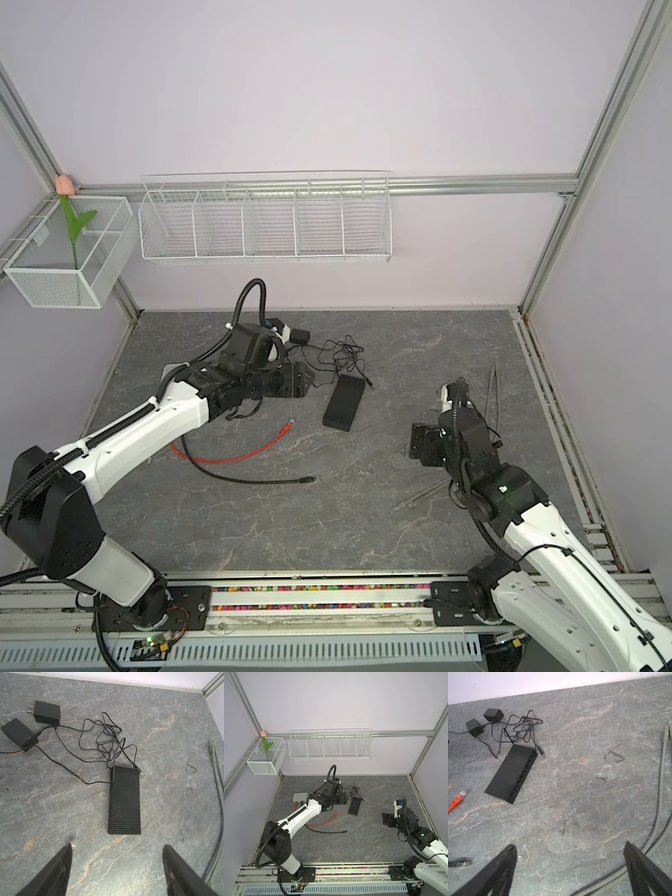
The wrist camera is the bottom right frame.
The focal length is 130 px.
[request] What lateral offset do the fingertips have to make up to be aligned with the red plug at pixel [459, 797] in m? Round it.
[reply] left 0.28 m
